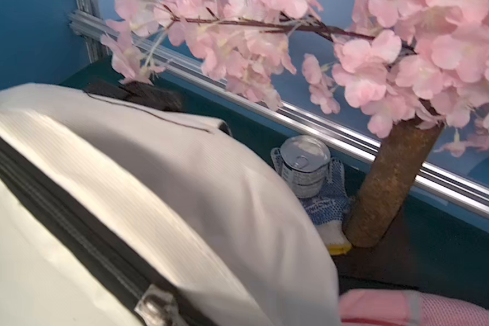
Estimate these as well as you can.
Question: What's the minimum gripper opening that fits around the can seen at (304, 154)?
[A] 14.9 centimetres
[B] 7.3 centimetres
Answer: B

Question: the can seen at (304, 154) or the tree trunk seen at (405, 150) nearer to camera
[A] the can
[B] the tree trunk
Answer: B

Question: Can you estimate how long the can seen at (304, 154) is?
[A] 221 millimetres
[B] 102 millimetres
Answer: B

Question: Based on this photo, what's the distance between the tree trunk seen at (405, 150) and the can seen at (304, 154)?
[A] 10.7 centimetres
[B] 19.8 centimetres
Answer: B

